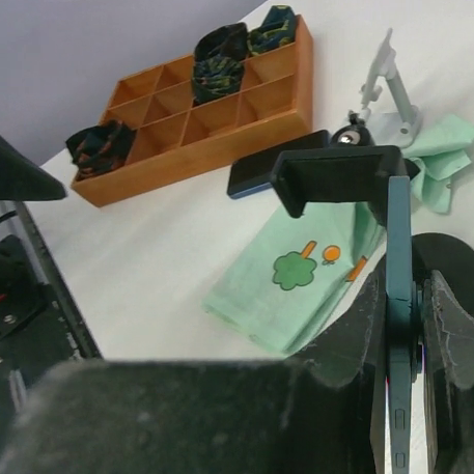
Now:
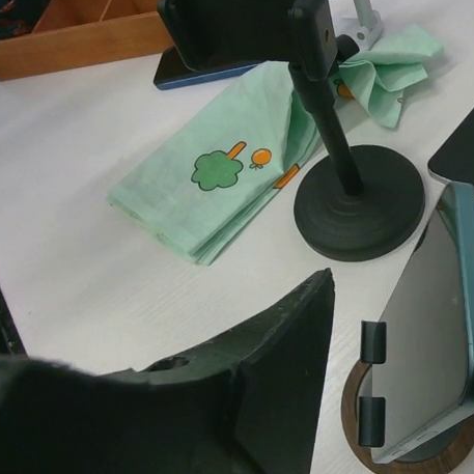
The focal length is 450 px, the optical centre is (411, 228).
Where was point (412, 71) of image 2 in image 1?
[456, 158]
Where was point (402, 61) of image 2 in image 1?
[446, 150]
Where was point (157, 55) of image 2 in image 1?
[226, 167]
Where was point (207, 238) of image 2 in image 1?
[296, 335]
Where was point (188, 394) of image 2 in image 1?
on the gripper
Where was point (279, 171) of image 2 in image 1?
[349, 265]
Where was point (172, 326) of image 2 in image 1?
hidden
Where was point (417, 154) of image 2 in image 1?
[471, 234]
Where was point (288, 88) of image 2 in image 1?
hidden
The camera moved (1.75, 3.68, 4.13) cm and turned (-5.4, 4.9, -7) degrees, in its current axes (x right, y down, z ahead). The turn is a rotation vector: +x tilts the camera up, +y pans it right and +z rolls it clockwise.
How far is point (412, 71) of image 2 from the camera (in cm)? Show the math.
Match in image 1: (456, 158)
Lens distortion: small
Without the rotation = (456, 158) rotated by (5.4, -4.9, 7) degrees = (429, 118)
Shift in y = 118 - 71 = 47 px
Pixels from centre = 118 - 228 = -110 px
Depth = (focal length · move down - pixels from centre · move ahead) / shift = (450 · 3.68 - (-110) · 4.13) / 47 = (1656 - (-454.3)) / 47 = 2110.3 / 47 = 44.9 cm
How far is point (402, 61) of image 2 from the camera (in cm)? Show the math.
Match in image 1: (446, 150)
Lens distortion: small
Without the rotation = (446, 150) rotated by (5.4, -4.9, 7) degrees = (420, 109)
Shift in y = 109 - 61 = 48 px
Pixels from centre = 109 - 228 = -119 px
Depth = (focal length · move down - pixels from centre · move ahead) / shift = (450 · 3.68 - (-119) · 4.13) / 48 = (1656 - (-491.47)) / 48 = 2147.47 / 48 = 44.7 cm
